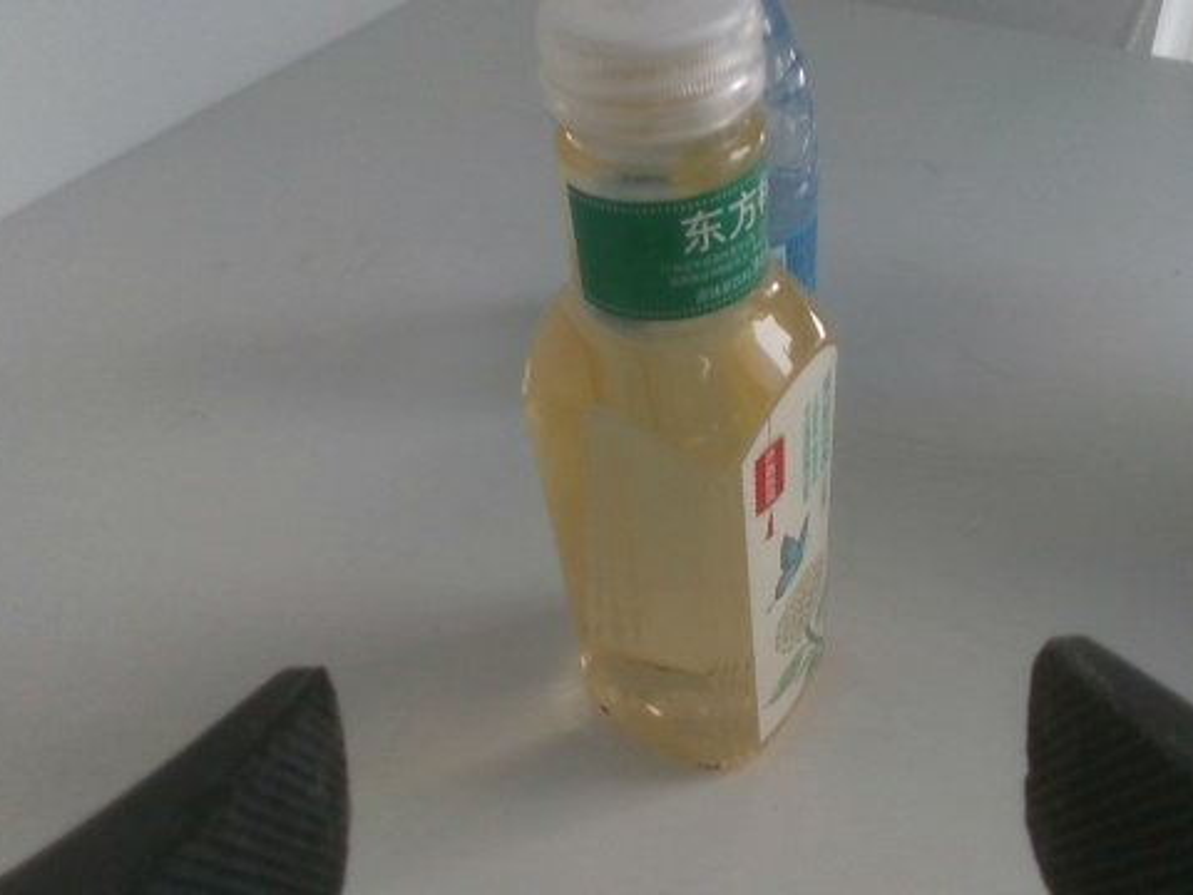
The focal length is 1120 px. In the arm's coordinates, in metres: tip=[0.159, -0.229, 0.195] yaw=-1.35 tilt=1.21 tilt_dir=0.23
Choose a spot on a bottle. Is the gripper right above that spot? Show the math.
Bottle: pixel (677, 389)
Going straight down, the gripper lands: below the image
Error right in the image ≈ -0.001 m
Error up in the image ≈ 0.108 m
Image right, in the arm's axes = (cos(yaw), sin(yaw)) = (cos(-1.35), sin(-1.35)) = (0.219, -0.976)
Image up, in the arm's axes = (-sin(yaw), cos(yaw)) = (0.976, 0.219)
Move = error right · image right + error up · image up = -0.001 · (0.219, -0.976) + 0.108 · (0.976, 0.219) = (0.105, 0.025) m
Target = tip + move = (0.159, -0.229) + (0.105, 0.025) = (0.264, -0.204) m
Distance to move = √(0.105² + 0.025²) = 0.108 m
Lined up (within 0.02 m)? 0.108 ≥ 0.02, so no
